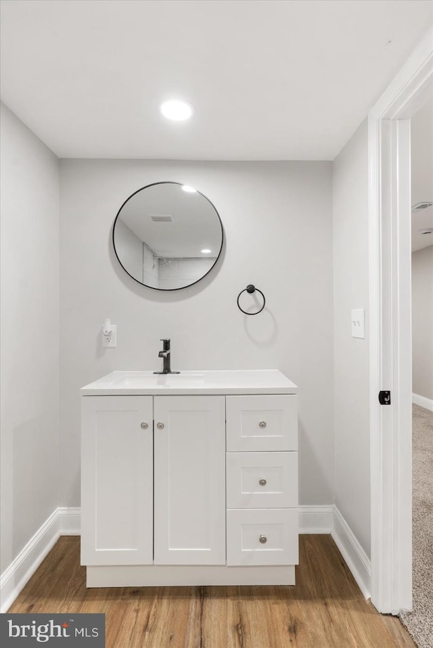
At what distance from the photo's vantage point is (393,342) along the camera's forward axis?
1.69 meters

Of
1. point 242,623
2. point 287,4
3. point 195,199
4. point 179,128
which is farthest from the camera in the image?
point 195,199

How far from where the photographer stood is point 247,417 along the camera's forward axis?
1.85 meters

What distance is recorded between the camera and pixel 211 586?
74.1 inches

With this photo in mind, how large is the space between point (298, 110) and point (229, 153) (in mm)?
548

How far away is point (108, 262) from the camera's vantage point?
2.38 meters

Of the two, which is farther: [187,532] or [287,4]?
[187,532]

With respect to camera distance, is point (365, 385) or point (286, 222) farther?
point (286, 222)

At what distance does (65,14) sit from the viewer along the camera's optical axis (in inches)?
49.8

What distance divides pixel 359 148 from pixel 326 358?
118cm

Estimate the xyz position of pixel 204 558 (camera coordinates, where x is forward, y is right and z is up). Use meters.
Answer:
(1.83, -0.06, -1.10)

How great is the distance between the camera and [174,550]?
183cm

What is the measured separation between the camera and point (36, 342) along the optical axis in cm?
209

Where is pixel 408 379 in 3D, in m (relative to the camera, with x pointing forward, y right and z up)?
(1.68, 0.83, -0.24)

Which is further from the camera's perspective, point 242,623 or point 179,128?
point 179,128

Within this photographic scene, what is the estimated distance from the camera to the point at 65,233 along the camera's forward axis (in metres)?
2.38

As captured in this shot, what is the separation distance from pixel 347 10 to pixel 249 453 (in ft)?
5.72

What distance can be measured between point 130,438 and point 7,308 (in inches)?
32.9

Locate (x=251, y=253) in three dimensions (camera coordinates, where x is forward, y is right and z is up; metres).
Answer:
(2.40, 0.21, 0.44)

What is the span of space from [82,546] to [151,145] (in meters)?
2.09

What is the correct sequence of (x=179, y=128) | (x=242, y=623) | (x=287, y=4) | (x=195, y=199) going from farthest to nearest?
(x=195, y=199) → (x=179, y=128) → (x=242, y=623) → (x=287, y=4)

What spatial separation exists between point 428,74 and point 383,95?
0.92ft

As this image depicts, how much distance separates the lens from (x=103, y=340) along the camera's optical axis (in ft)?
7.80
